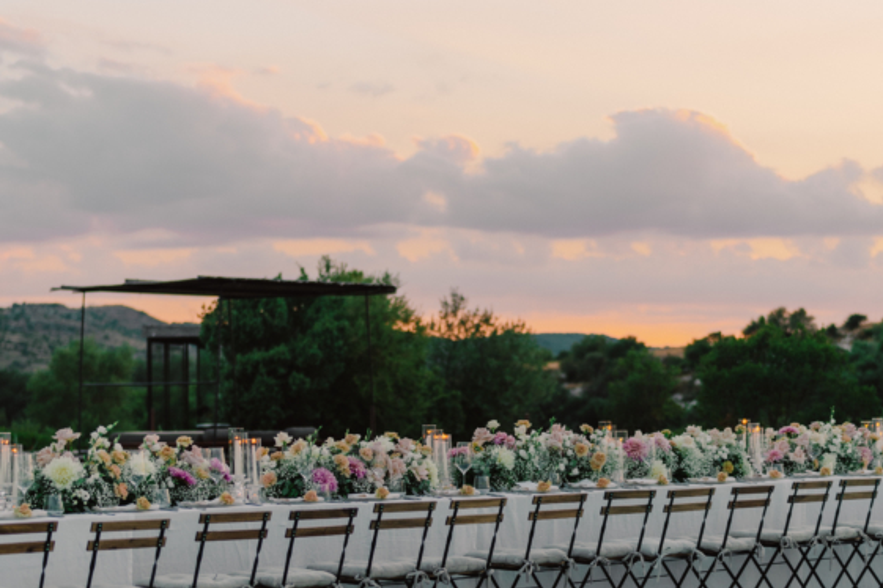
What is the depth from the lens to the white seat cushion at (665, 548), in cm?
1032.8
